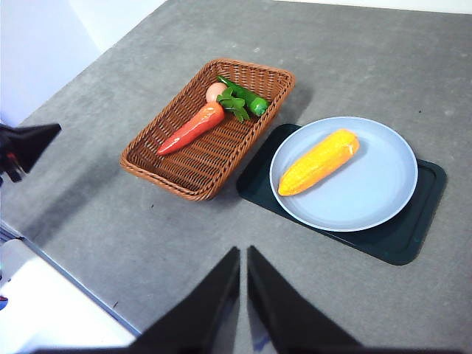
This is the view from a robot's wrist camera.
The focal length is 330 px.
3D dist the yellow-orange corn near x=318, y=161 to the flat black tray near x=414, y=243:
15.4 centimetres
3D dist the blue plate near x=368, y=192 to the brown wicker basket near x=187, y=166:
28.8 centimetres
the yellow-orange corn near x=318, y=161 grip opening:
4.4 centimetres
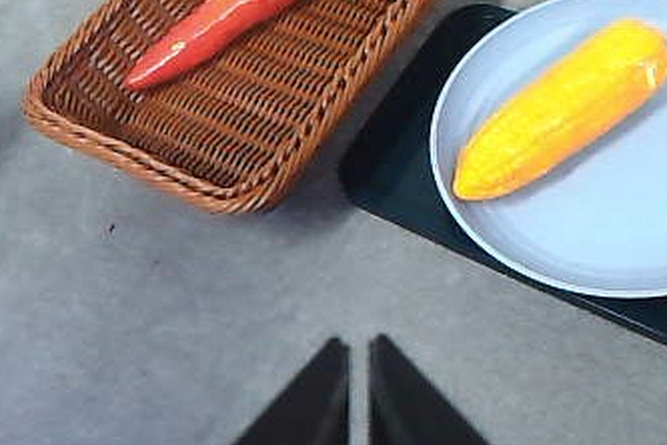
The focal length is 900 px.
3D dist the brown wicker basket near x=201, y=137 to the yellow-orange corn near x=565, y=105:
22.4 centimetres
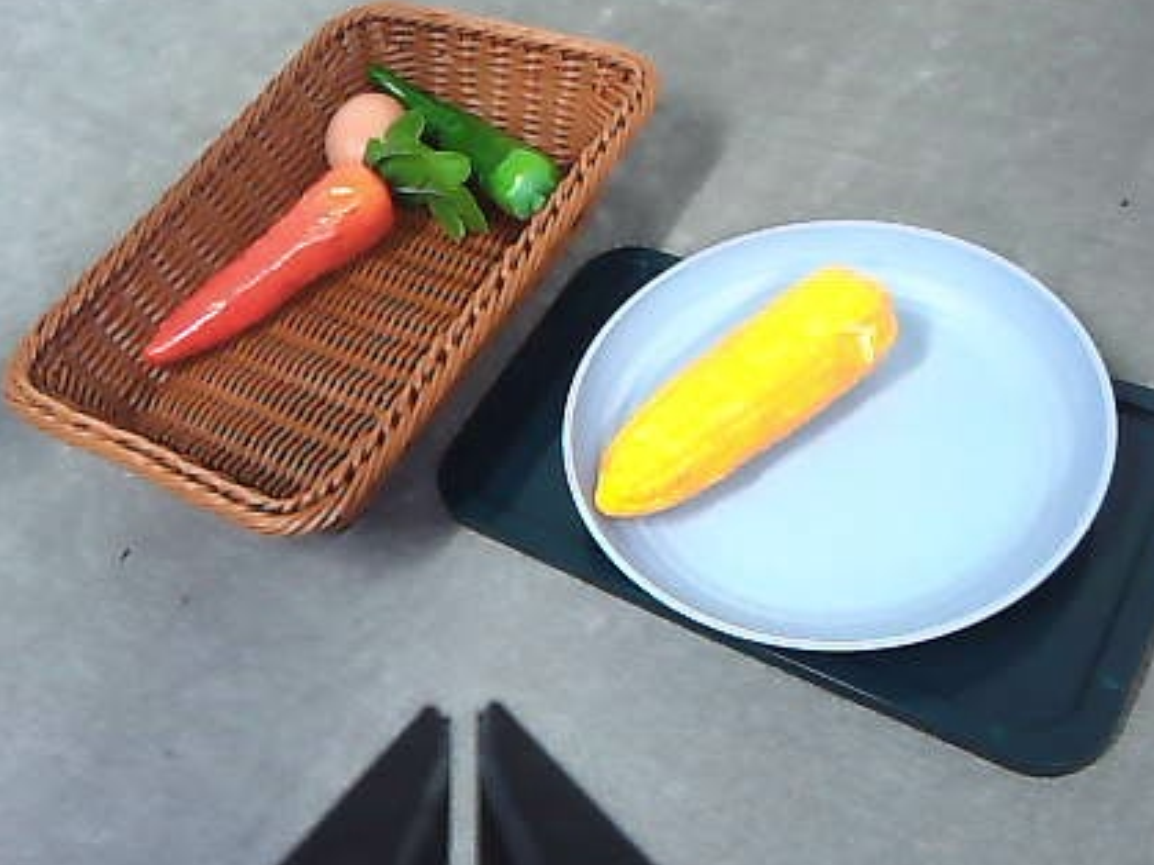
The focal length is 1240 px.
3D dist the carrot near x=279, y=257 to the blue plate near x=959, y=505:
30.8 centimetres
